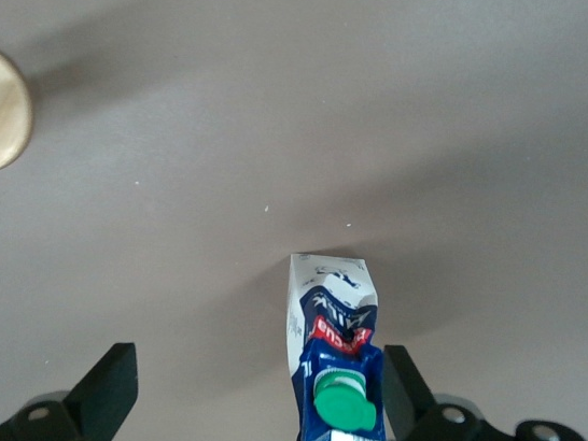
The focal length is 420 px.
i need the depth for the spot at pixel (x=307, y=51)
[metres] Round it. About 0.38 metres from the camera.
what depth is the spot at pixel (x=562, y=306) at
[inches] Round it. 18 inches or so.
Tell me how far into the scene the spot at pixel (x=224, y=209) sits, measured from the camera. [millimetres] 415 millimetres or so.
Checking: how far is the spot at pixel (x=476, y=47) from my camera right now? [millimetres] Approximately 383 millimetres.
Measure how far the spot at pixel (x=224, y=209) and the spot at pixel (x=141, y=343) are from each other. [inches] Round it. Around 7 inches, point to point.
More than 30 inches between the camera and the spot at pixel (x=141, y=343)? nope
